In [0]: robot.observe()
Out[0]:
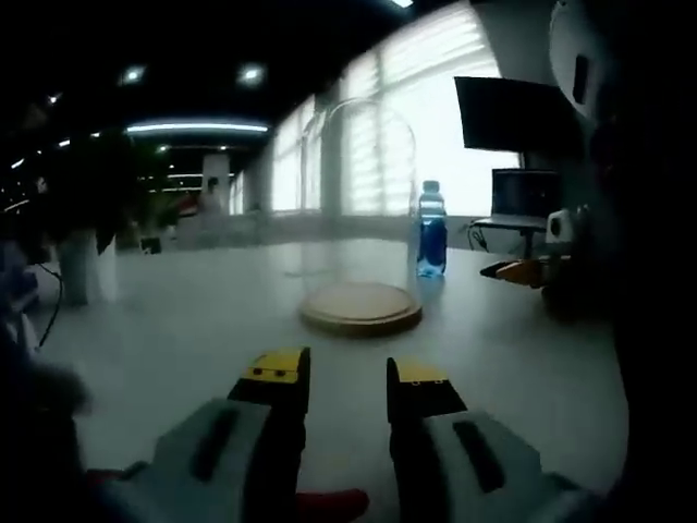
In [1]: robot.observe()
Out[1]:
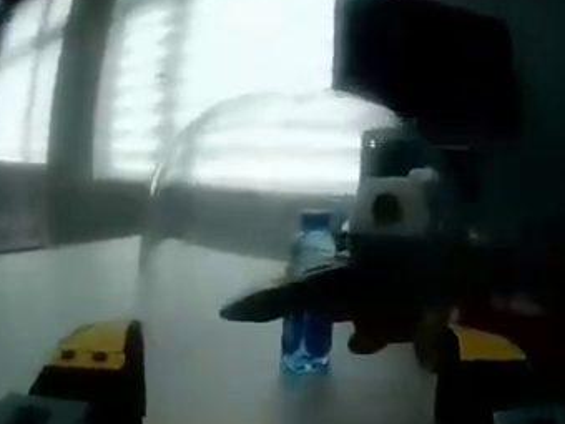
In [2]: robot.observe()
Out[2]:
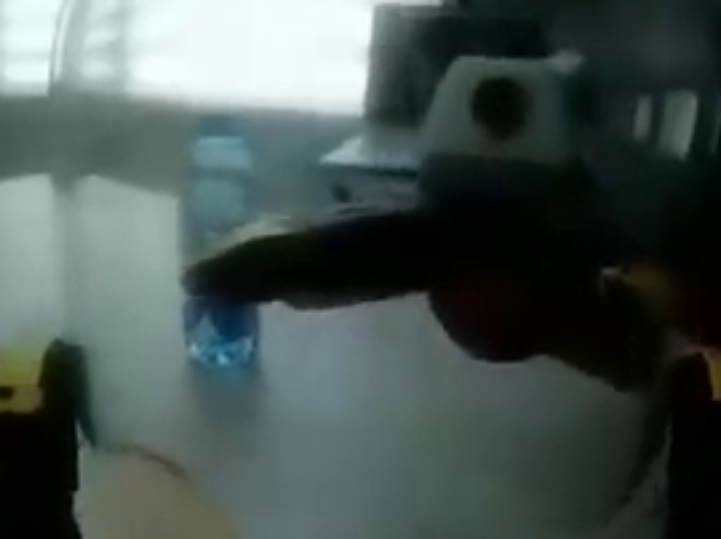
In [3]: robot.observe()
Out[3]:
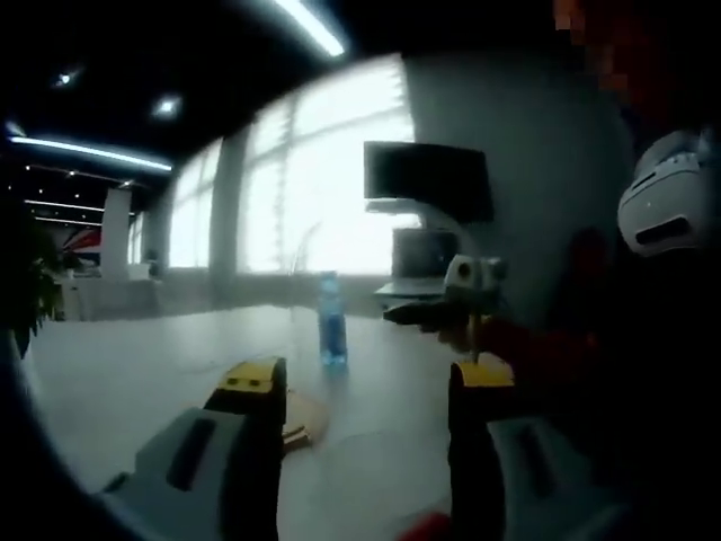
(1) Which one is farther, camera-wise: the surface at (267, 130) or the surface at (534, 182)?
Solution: surface at (267, 130)
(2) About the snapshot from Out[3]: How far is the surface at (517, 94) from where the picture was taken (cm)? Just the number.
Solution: 103.2
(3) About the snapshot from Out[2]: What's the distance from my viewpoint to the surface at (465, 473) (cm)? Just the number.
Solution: 35.2
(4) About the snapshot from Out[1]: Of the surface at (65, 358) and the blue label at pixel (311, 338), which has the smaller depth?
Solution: surface at (65, 358)
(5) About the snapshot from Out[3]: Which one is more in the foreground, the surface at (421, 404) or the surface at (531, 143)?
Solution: surface at (421, 404)
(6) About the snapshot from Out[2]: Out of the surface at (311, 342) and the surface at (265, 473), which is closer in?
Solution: surface at (265, 473)
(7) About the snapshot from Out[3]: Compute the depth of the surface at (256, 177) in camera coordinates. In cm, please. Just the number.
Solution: 220.0
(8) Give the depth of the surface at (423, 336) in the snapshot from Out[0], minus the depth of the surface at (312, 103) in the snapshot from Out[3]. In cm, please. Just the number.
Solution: -168.6
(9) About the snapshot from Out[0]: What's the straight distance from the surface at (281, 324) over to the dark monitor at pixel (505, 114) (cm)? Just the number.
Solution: 113.1
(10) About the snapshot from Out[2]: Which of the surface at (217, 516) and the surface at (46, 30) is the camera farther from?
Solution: surface at (46, 30)
